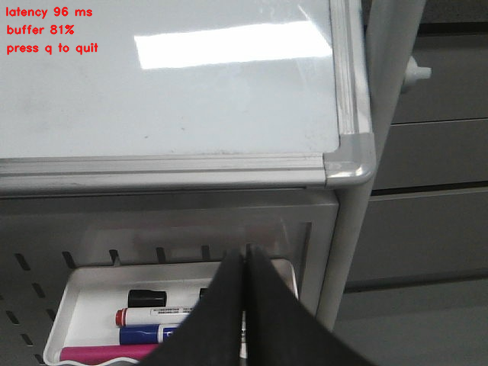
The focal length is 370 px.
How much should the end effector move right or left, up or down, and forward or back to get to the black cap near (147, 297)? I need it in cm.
Head 8.5 cm left, 14.5 cm down and 17.2 cm forward.

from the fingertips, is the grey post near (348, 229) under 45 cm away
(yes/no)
yes

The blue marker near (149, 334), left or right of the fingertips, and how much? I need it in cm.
About 7.7 cm left, I think.

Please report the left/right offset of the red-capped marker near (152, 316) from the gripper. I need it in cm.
7.7 cm left.

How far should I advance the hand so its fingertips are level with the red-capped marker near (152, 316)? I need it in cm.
Approximately 15.4 cm.

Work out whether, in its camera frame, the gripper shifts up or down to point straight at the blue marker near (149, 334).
In the picture, down.

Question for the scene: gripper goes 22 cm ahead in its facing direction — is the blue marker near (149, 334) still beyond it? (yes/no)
no

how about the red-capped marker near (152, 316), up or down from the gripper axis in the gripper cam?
Down.

